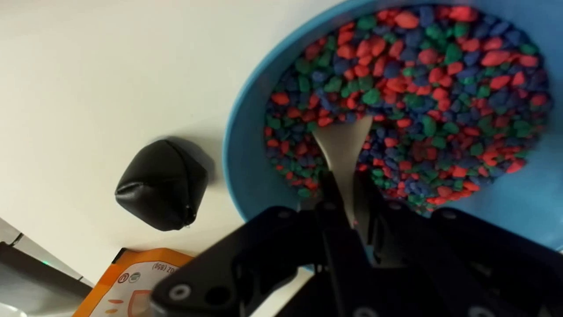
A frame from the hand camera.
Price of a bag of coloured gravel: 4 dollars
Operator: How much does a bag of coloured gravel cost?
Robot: 4 dollars
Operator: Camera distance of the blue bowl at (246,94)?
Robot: That's 5.1 inches.
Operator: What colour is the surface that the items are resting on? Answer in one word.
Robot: White
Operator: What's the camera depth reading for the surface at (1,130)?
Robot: Depth: 9.8 inches.
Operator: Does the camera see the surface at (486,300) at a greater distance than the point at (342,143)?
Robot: no
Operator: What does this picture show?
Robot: A black gripper with a pale tool reaches over a blue container of red, green and blue pebbles, with a shiny black object and part of an orange packet beside it on a white surface.
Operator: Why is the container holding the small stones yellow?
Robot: The container holding the small stones is blue, not yellow.
